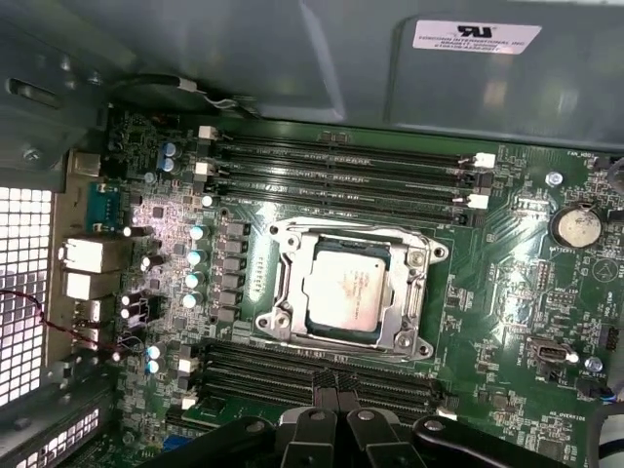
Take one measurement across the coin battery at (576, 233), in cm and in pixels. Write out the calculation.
Real size ≈ 2.0 cm
Opposite edges: (576, 208), (576, 248)
Size in pixels = 248 - 208 = 40 px
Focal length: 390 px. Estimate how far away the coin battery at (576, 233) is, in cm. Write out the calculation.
Depth = focal length * real size / size in pixels = 390 * 2.0 / 40 = 19.5 cm
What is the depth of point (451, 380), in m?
0.216
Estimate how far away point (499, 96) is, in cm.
14.3
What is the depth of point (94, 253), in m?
0.215
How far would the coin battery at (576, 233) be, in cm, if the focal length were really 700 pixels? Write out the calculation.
Depth = focal length * real size / size in pixels = 700 * 2.0 / 40 = 35.0 cm
